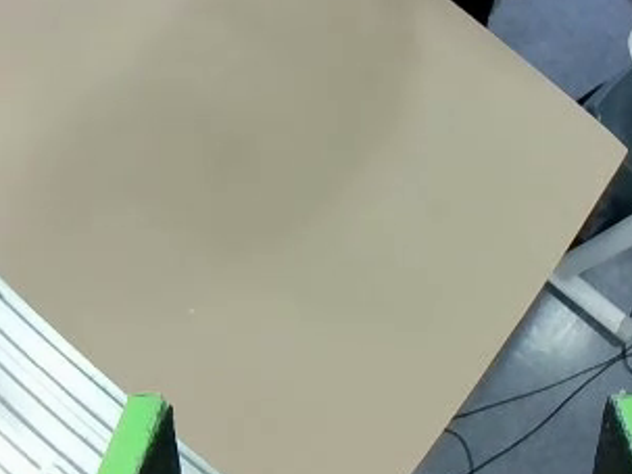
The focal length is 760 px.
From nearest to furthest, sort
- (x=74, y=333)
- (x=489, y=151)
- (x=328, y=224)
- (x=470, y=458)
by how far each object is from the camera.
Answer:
(x=74, y=333), (x=328, y=224), (x=489, y=151), (x=470, y=458)

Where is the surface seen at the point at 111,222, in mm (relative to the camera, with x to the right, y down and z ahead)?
(-209, -14, 754)

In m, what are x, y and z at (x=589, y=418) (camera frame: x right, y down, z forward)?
(0.654, 0.442, 1.711)

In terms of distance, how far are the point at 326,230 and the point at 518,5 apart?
149.1 centimetres

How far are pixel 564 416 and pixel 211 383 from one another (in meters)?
1.232

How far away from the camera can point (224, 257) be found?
763 millimetres

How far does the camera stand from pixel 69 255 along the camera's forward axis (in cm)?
73.7

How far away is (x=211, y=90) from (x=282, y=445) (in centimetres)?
38.2

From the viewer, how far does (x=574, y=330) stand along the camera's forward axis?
69.66 inches

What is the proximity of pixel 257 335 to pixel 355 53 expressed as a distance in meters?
0.343

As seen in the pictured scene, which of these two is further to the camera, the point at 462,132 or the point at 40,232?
the point at 462,132

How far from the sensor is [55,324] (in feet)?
2.349

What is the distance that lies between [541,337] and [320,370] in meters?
1.144

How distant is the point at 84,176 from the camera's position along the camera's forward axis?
2.501 ft

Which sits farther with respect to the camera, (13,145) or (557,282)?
(557,282)

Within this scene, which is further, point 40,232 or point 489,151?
point 489,151

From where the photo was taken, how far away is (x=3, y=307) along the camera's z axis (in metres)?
0.848

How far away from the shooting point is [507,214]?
829 millimetres

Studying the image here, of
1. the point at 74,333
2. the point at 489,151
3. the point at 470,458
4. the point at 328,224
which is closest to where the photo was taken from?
the point at 74,333

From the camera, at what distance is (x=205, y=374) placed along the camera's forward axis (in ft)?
2.386

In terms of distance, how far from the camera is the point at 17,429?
0.811 meters

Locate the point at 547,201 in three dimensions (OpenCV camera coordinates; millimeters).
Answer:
(266, -40, 843)

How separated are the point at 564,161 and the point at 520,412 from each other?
0.987 m
